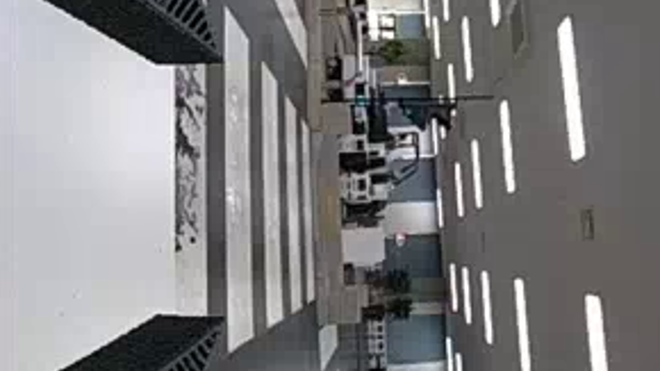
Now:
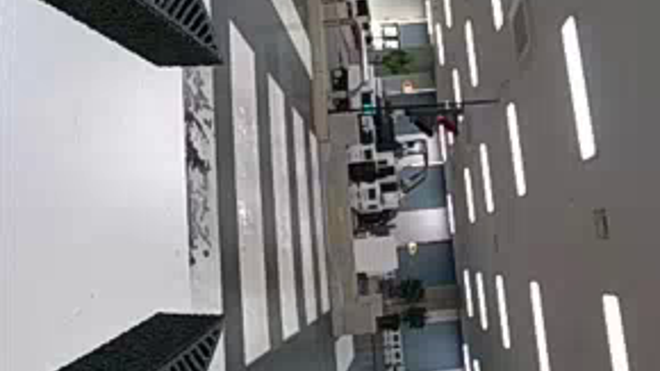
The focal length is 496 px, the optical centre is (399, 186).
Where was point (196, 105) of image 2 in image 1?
[188, 91]
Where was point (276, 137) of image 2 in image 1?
[268, 126]
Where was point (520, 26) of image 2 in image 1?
[517, 23]
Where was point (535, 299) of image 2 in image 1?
[520, 296]
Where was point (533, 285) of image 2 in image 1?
[518, 282]
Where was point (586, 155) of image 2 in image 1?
[576, 156]
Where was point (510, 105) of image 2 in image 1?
[504, 103]
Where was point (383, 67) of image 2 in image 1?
[378, 57]
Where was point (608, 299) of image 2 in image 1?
[590, 299]
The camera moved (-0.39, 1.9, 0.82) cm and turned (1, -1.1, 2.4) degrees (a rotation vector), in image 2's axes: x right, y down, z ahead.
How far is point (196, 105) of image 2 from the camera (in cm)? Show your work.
In image 1: (188, 91)
Lens distortion: small
With the camera's turn undone = (188, 91) rotated by (-1, 1.1, -2.4) degrees = (196, 109)
Shift in y = 109 − 105 = 4 px, too small to triangulate
Depth by eye ≈ 260.4 cm
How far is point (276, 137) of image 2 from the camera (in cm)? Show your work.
In image 1: (268, 126)
Lens distortion: small
With the camera's turn undone = (268, 126) rotated by (-1, 1.1, -2.4) degrees = (276, 140)
Shift in y = 140 − 137 = 3 px, too small to triangulate
Depth by eye ≈ 431.7 cm
